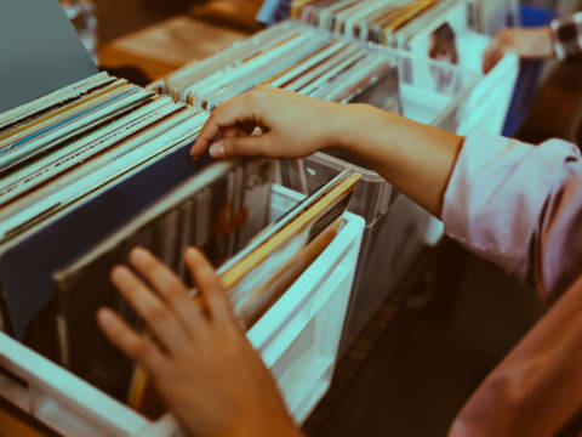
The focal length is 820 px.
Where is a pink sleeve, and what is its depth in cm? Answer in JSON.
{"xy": [507, 197], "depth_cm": 101.9}
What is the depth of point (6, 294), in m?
0.818
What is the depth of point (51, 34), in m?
1.053
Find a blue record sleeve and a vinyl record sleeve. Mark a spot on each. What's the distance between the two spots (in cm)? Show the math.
Blue record sleeve: at (81, 234), depth ≈ 85.4 cm
Vinyl record sleeve: at (64, 196), depth ≈ 85.3 cm
Gap in the image plane ≈ 4.4 cm
Depth gap = 85.4 - 85.3 = 0.1 cm
Total distance = sqrt(gap in the image plane^2 + depth gap^2) = sqrt(4.4^2 + 0.1^2) = 4.4 cm
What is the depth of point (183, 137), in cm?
96.3
